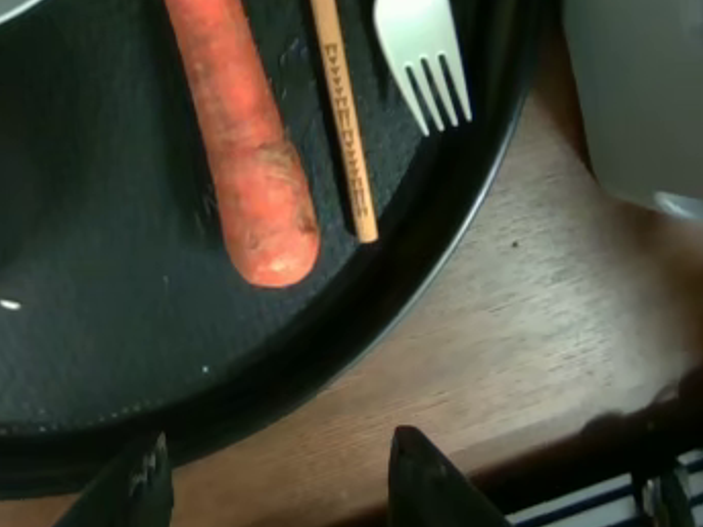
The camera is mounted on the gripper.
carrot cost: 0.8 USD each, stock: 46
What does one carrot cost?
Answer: 0.8 USD
What is the distance between the camera and the orange carrot seen at [233, 103] in inches? Digits only.
Answer: 7.8
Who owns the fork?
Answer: I can't tell from the photo who owns the fork.
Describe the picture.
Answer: A carrot, a wooden stick with dark markings and a white fork lie on a round black tray or pan on a wooden surface, with dark gripper tips at the bottom edge.
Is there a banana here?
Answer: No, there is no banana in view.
